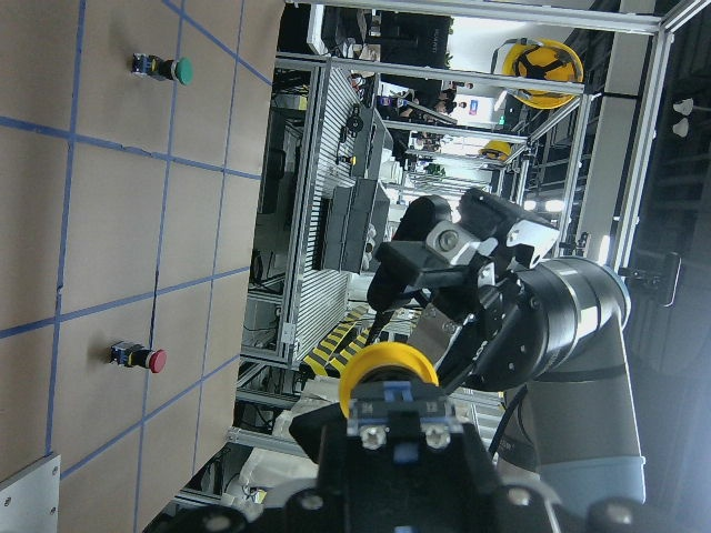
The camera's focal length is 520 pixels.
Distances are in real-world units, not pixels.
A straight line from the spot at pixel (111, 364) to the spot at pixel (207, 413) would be 0.469 meters long.
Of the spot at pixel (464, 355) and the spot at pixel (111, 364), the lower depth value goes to the spot at pixel (464, 355).
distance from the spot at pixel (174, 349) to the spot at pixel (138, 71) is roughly 0.529 meters
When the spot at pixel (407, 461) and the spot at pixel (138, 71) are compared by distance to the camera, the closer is the spot at pixel (407, 461).
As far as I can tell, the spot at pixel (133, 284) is 0.849 meters from the camera.
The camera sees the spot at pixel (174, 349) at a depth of 1.029 meters.
